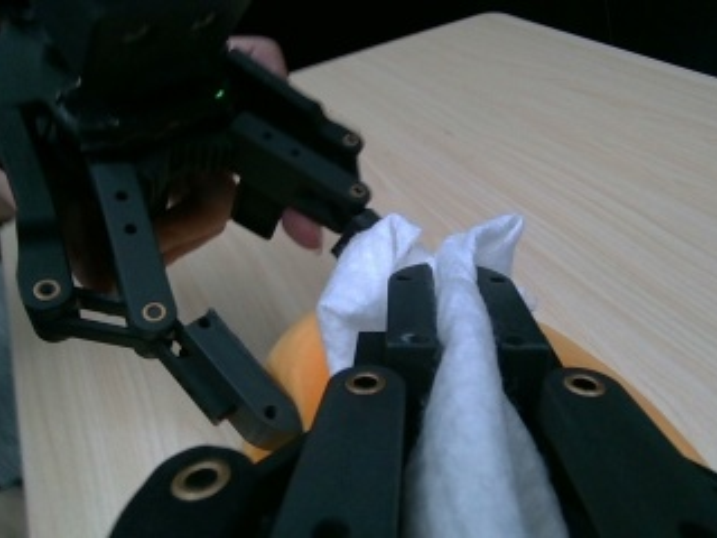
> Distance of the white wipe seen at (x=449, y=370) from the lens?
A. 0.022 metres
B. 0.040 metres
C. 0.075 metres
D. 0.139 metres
C. 0.075 metres
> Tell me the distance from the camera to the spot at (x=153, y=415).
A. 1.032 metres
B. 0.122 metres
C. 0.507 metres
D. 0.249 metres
D. 0.249 metres
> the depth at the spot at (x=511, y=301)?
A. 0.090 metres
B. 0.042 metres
A. 0.090 metres
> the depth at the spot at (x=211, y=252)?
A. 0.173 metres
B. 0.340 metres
B. 0.340 metres
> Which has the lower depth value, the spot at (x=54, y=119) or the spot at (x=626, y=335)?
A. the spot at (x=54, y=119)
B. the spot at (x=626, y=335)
A. the spot at (x=54, y=119)
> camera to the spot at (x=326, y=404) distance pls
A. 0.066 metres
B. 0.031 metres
A. 0.066 metres
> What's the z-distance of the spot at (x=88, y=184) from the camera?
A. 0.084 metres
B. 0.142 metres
B. 0.142 metres
